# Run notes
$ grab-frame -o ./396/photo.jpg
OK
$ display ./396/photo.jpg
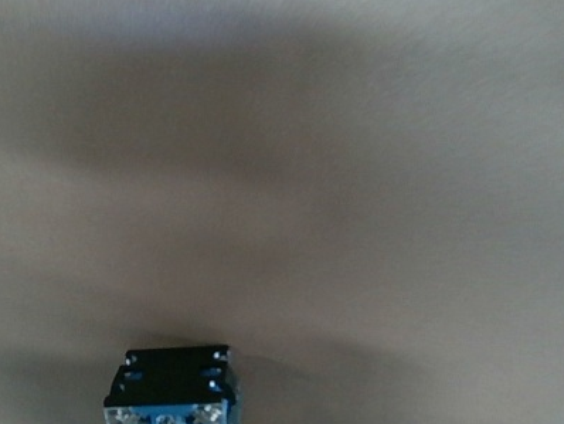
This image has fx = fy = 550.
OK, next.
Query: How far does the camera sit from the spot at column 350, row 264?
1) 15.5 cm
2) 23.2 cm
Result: 1) 15.5 cm
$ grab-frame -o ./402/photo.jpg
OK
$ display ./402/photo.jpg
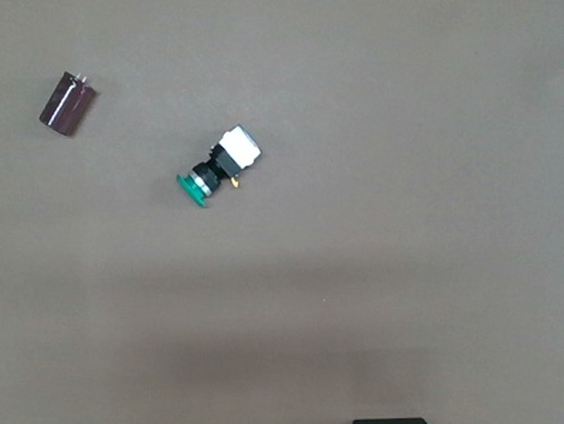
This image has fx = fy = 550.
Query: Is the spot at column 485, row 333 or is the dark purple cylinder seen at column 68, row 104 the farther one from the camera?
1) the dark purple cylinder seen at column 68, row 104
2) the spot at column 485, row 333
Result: 2) the spot at column 485, row 333
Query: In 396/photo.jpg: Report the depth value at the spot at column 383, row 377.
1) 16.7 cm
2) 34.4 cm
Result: 1) 16.7 cm
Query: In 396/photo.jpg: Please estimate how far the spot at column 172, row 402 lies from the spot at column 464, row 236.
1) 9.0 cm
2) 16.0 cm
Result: 1) 9.0 cm
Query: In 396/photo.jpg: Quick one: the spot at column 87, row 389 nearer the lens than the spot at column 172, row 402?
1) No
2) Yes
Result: 1) No
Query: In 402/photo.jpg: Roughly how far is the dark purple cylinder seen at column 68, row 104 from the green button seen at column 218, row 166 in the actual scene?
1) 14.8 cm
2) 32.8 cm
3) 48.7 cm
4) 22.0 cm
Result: 1) 14.8 cm
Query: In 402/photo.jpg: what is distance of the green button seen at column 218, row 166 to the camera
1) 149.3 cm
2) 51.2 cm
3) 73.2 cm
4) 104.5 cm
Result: 2) 51.2 cm
